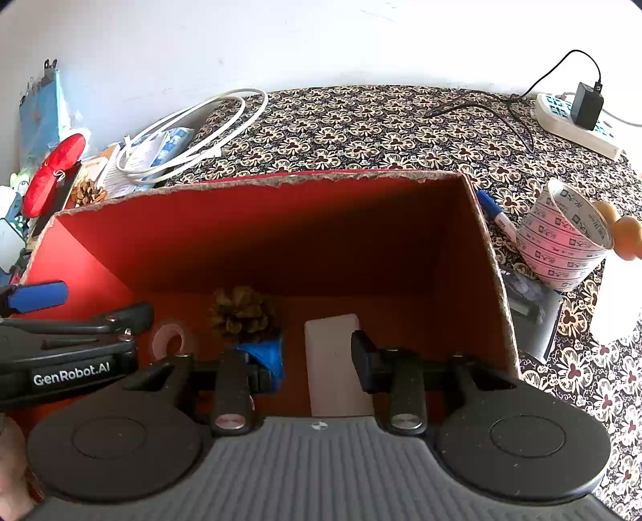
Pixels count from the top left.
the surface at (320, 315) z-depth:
231 mm
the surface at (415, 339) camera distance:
210 mm
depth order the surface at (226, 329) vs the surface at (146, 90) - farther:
the surface at (146, 90)
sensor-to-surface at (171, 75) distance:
452 mm
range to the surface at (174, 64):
434 mm
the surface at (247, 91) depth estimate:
474 mm
